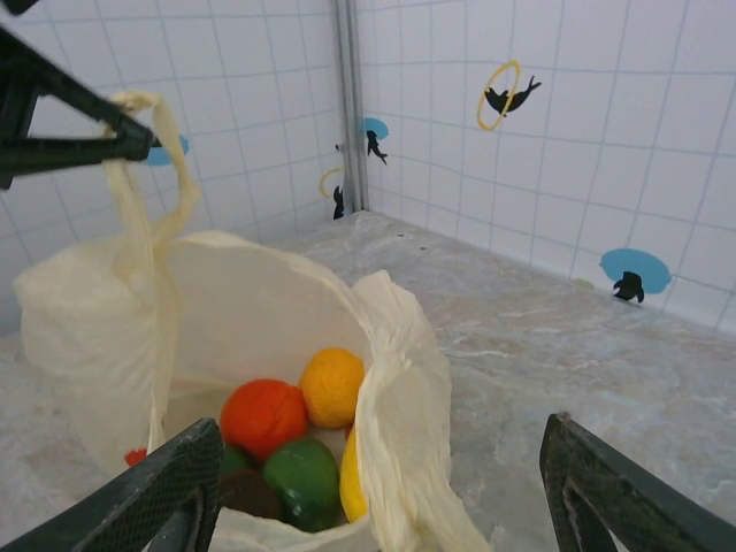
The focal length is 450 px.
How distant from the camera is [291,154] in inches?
34.32

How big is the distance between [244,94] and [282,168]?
0.149 m

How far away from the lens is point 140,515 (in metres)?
0.064

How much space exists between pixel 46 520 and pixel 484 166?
2.288 feet

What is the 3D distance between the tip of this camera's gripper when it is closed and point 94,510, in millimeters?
53

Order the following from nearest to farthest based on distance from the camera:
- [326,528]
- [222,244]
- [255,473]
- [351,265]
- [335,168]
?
[222,244], [255,473], [326,528], [351,265], [335,168]

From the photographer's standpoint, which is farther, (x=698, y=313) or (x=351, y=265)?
(x=351, y=265)

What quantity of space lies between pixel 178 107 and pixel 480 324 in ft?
1.871

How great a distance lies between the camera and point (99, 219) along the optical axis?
687 millimetres

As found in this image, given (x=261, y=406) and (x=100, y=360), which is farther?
(x=261, y=406)

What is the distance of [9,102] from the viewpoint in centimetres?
21.3

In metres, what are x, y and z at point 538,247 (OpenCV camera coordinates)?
(0.264, -0.046, 0.712)

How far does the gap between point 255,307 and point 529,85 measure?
516 millimetres

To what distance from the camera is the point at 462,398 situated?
457 mm

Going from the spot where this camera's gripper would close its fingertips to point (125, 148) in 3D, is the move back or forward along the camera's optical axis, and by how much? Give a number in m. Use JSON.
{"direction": "forward", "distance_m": 0.141}

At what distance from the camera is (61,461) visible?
16.29 inches

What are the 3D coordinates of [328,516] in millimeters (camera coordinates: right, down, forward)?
(-32, 173, 321)

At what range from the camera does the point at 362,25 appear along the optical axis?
0.828 meters

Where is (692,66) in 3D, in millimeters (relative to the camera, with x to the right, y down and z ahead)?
(350, -230, 485)

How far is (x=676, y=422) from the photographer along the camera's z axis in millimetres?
411

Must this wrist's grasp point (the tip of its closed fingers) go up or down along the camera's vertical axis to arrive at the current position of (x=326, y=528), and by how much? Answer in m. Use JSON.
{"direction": "down", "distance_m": 0.146}

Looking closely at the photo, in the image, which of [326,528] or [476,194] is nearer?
[326,528]

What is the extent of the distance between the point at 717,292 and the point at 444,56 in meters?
0.514

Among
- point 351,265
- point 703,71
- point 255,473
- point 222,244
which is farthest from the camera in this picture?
point 351,265

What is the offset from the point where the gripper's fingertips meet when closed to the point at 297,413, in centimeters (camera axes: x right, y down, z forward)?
(-6.5, 8.1, 28.4)

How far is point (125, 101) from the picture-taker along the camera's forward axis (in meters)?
0.241

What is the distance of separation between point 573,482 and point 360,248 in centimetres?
71.7
